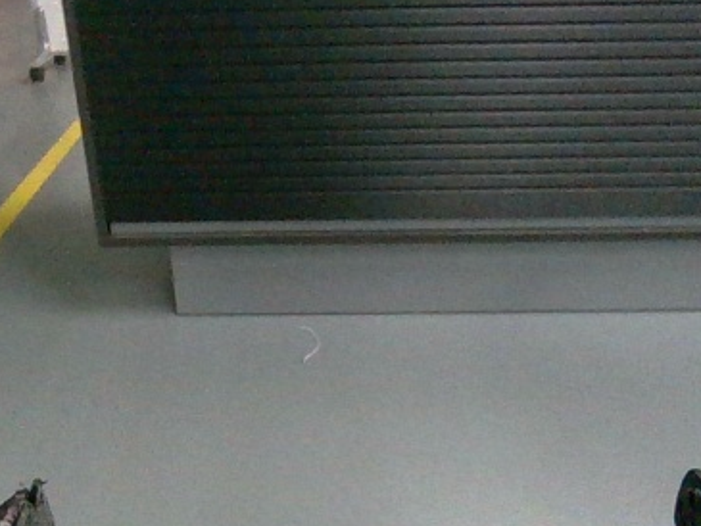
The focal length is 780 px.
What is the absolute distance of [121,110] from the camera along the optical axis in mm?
1078

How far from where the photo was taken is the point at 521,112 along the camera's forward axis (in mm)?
1089

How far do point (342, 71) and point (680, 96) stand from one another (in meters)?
0.455

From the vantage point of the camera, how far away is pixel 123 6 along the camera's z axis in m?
1.020

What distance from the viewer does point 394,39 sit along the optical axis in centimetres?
104.3

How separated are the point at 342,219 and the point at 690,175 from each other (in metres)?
0.492

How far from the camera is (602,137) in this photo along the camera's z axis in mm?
1107

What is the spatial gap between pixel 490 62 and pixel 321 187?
281 millimetres

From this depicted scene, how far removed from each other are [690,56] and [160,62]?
70.1 centimetres

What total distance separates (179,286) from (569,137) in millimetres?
629

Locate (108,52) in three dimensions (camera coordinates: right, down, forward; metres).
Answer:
(-0.328, -0.285, 1.046)

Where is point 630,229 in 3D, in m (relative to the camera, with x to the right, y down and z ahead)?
(0.406, -0.047, 1.162)

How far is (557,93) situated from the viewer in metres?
1.080

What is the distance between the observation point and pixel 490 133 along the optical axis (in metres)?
1.098

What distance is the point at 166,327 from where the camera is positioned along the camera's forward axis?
3.988ft

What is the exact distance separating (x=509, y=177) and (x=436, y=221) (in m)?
0.119

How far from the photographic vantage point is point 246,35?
1.036m

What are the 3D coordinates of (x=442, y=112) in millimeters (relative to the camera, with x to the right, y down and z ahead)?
(124, -205, 1085)
